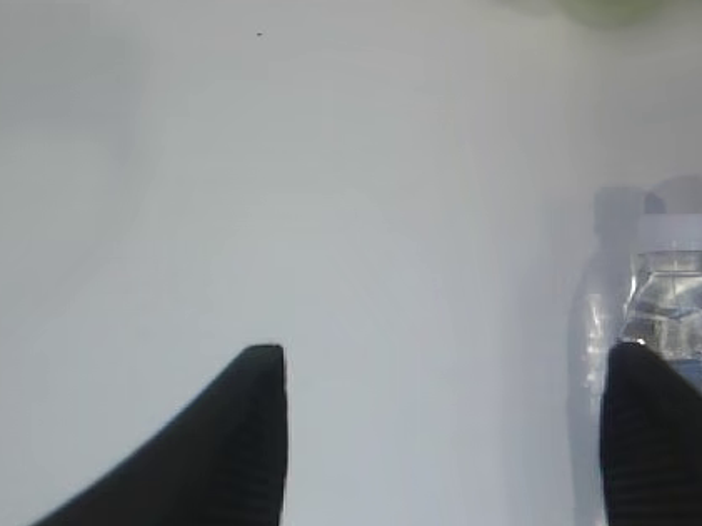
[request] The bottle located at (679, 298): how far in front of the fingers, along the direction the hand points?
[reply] 23.0 cm.
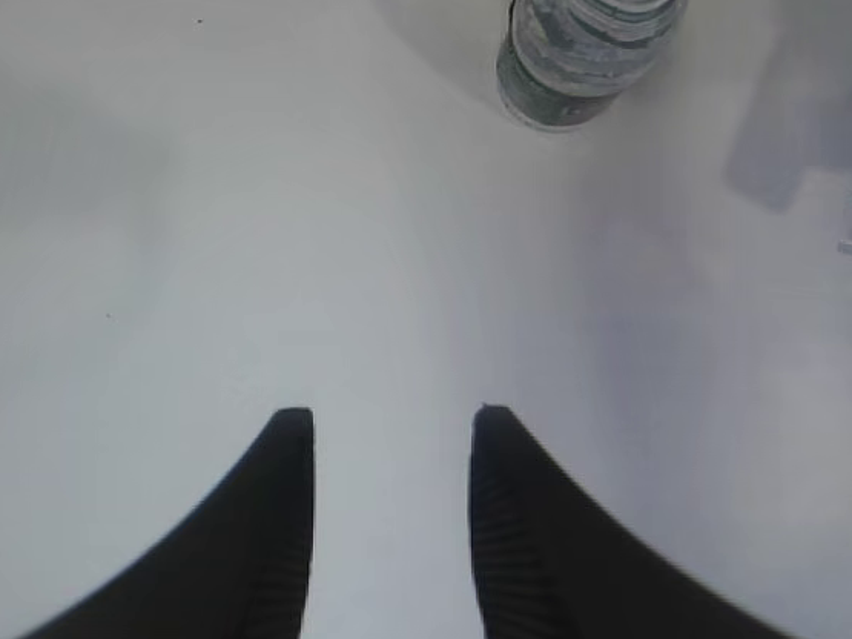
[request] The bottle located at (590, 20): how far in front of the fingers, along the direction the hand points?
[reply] 16.9 cm.
